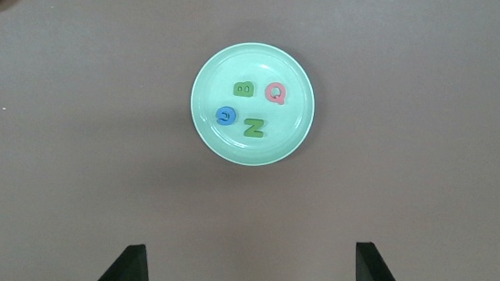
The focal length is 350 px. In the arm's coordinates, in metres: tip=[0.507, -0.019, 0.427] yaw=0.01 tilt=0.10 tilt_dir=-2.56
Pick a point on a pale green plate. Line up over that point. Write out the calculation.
Pale green plate: at (208, 134)
Spot straight below the gripper: (287, 113)
Gap right in the picture ≈ -0.130 m
Gap up in the picture ≈ -0.033 m
Picture right, in the arm's axes = (cos(yaw), sin(yaw)) = (cos(0.01), sin(0.01)) = (1.000, 0.010)
Picture up, in the arm's axes = (-sin(yaw), cos(yaw)) = (-0.010, 1.000)
Move = gap right × picture right + gap up × picture up = -0.130 × (1.000, 0.010) + (-0.033) × (-0.010, 1.000) = (-0.130, -0.034) m
Goal = tip + move = (0.507, -0.019) + (-0.130, -0.034) = (0.377, -0.053) m
Distance to move = √((-0.130)² + (-0.034)²) = 0.134 m
Lined up before moving (within 0.02 m)? 0.134 ≥ 0.02, so no
